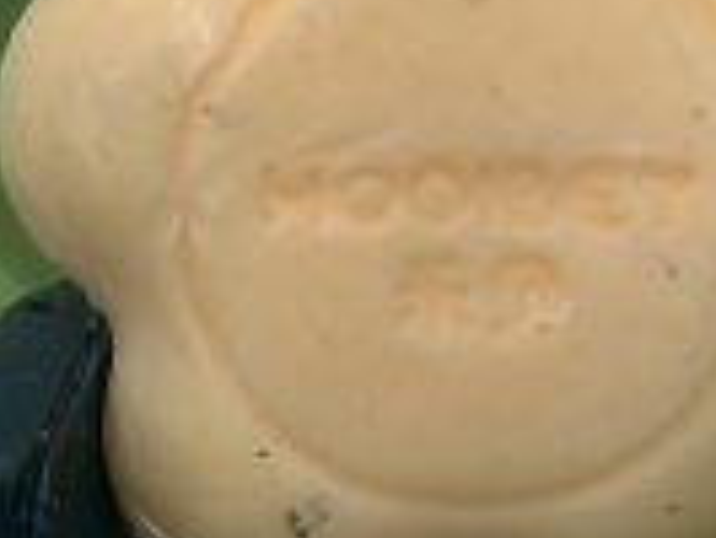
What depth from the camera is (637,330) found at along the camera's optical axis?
0.07m

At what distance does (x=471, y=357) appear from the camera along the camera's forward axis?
6.5 cm

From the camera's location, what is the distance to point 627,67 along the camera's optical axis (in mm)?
63

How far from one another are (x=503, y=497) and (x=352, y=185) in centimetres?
2.0

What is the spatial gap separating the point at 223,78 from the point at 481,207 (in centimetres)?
1.5

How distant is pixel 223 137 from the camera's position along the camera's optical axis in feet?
0.21

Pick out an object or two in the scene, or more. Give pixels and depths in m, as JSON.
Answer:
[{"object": "orange flower-shaped soap", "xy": [471, 153], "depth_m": 0.064}]

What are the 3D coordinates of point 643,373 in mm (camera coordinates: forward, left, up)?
(65, -16, -6)

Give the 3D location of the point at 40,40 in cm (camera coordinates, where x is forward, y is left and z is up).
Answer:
(6.7, 1.8, 1.3)

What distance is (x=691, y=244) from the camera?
64 millimetres

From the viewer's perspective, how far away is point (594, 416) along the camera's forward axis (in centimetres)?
6.5

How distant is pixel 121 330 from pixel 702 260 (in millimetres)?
33

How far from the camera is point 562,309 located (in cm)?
6.5

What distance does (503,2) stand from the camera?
63mm
